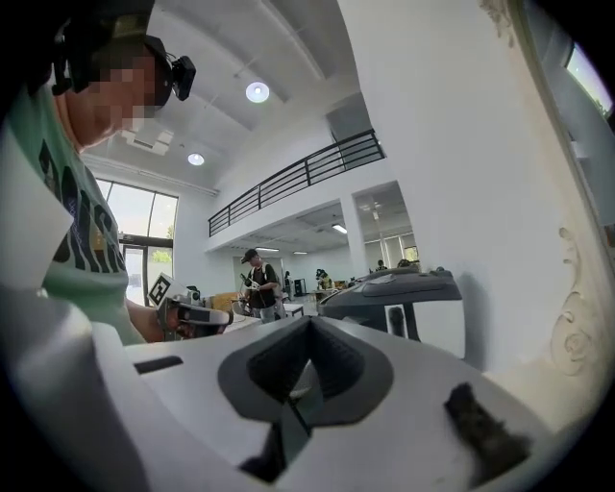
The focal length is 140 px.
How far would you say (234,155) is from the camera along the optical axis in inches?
164.35

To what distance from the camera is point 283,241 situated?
539.6 centimetres

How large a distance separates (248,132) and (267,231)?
3150mm

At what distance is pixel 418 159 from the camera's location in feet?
2.728

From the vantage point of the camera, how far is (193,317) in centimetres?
19.6

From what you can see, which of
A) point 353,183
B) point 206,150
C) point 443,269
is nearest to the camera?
point 443,269

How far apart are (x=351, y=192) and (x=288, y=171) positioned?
1.827 metres

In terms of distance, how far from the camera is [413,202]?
1.445m

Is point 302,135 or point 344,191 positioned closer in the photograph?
point 344,191

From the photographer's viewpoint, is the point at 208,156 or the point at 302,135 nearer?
the point at 302,135

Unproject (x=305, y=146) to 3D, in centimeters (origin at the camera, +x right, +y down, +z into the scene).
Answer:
(-13.2, -248.0, 314.6)

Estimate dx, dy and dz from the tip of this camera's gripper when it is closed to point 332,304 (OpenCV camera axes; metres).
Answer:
(0.117, 0.227, 0.568)

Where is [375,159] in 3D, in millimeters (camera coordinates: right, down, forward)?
(1230, -1670, 2363)

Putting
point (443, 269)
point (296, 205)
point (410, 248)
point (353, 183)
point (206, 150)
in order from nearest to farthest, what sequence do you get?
1. point (443, 269)
2. point (353, 183)
3. point (296, 205)
4. point (206, 150)
5. point (410, 248)

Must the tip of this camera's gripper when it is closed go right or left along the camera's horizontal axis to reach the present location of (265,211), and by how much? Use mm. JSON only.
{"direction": "left", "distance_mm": 1076}

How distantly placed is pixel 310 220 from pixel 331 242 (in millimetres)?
2173

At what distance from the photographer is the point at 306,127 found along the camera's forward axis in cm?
320.1

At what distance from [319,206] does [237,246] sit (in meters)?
4.006

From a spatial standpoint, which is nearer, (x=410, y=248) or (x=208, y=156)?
(x=208, y=156)

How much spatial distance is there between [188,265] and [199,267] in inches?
14.40

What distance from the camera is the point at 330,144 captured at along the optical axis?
112.64 inches

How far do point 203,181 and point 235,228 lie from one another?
2.710 meters

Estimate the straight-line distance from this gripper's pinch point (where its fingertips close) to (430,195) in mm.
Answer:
1255

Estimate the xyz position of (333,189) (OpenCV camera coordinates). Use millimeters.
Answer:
(428, -1041, 2509)

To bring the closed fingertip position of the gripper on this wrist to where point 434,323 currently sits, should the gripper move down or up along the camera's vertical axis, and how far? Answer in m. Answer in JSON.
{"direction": "down", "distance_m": 0.249}

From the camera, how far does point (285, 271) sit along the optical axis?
623.3 cm

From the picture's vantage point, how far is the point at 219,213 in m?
4.525
